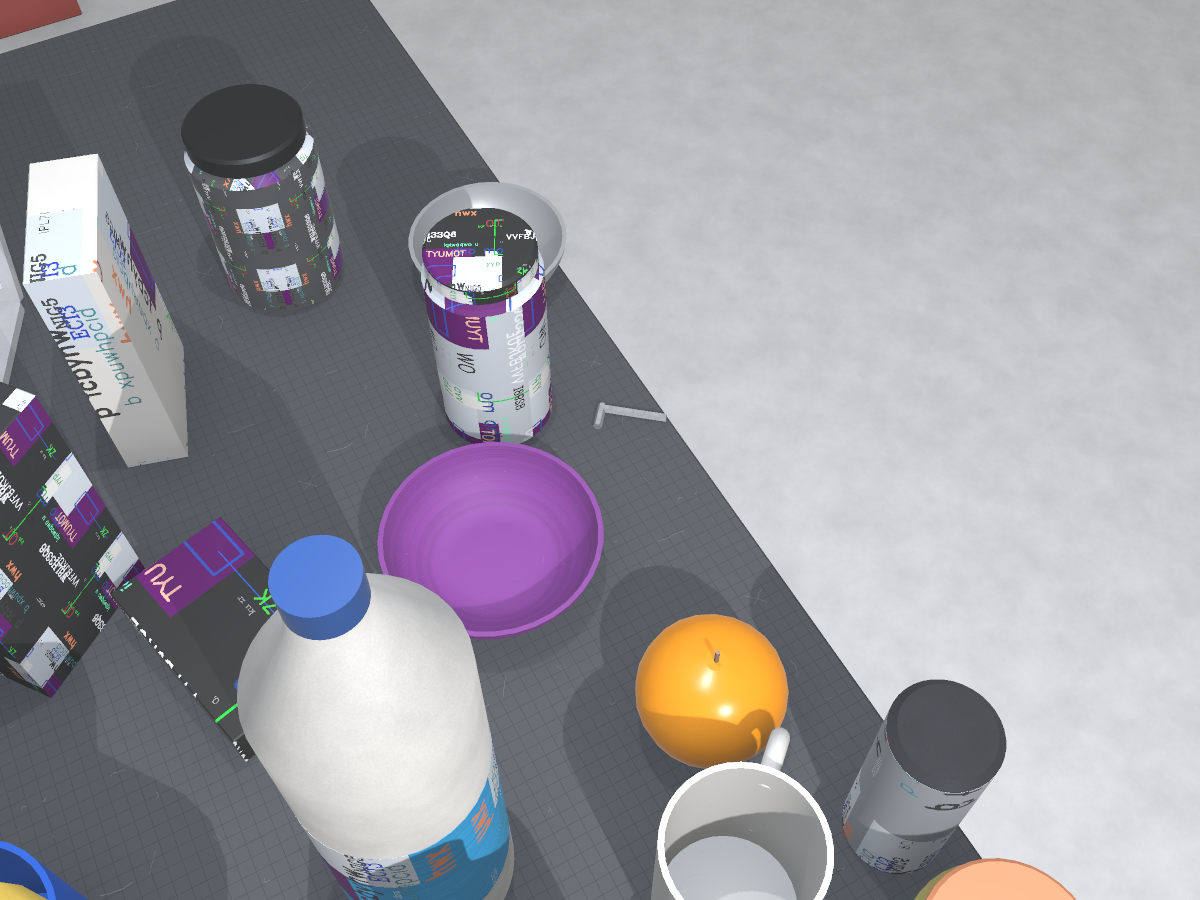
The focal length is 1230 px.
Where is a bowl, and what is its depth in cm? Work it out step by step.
Pixel: (495, 535)
Opposite edges: (413, 472), (578, 596)
Apparent size = sqrt((578 - 413)**2 + (596 - 472)**2) = 206 px
Real size ~ 12.8 cm
Distance = focal length * real size / apparent size = 1230 * 12.8 / 206 = 76.4 cm
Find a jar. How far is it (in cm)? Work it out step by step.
Pixel: (488, 324)
Opposite edges: (430, 329), (546, 322)
Apparent size = sqrt((546 - 430)**2 + (329 - 322)**2) = 116 px
Real size ~ 6.7 cm
Distance = focal length * real size / apparent size = 1230 * 6.7 / 116 = 71.0 cm
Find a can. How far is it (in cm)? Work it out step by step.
Pixel: (922, 775)
Opposite edges: (869, 751), (973, 803)
Apparent size = sqrt((973 - 869)**2 + (803 - 751)**2) = 116 px
Real size ~ 5.0 cm
Distance = focal length * real size / apparent size = 1230 * 5.0 / 116 = 53.0 cm
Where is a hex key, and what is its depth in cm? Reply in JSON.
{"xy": [624, 412], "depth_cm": 80.7}
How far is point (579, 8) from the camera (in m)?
2.26
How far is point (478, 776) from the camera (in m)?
0.49
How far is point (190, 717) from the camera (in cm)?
69.2
